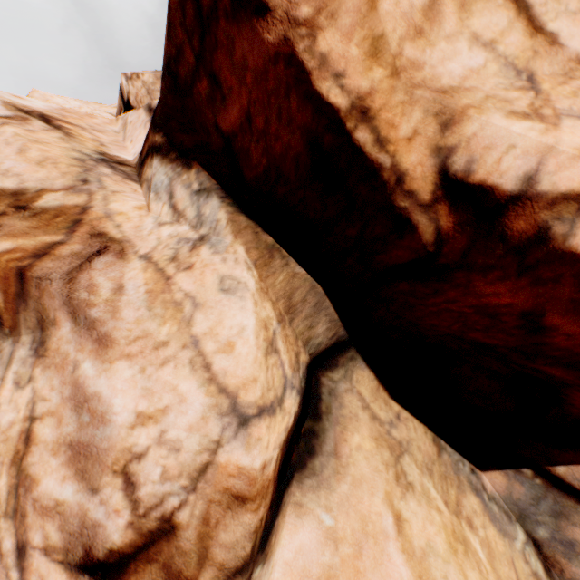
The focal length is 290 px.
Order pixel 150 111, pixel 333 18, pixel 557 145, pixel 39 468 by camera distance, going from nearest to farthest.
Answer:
pixel 557 145 → pixel 333 18 → pixel 39 468 → pixel 150 111

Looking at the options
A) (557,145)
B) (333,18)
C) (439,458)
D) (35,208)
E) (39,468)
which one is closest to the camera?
(557,145)

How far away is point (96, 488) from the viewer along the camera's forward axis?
2.97m

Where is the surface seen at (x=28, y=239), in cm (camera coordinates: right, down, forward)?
(-310, -60, 344)

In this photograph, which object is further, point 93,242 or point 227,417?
point 93,242

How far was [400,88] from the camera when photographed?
3072 mm

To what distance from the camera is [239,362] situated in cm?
310

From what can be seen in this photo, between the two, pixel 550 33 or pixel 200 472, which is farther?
pixel 550 33

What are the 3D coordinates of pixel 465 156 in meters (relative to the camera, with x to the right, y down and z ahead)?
(1.79, -1.36, 2.96)

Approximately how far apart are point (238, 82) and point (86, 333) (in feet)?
11.1

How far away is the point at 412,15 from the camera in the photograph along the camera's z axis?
297 cm

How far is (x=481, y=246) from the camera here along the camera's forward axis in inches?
120

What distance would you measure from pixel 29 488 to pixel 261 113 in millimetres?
4961

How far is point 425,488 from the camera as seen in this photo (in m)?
3.78

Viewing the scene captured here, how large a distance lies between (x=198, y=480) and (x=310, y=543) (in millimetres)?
1464

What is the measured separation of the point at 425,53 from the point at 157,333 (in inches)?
164

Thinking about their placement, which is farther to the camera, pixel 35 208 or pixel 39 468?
pixel 35 208

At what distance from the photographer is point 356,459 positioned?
381cm

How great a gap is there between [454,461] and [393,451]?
49.1 inches

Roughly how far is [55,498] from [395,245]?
468 centimetres

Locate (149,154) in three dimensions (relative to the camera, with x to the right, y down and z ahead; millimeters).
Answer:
(-2285, -2197, 4703)

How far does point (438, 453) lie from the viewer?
4414 mm

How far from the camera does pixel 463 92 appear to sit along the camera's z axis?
3.04 meters
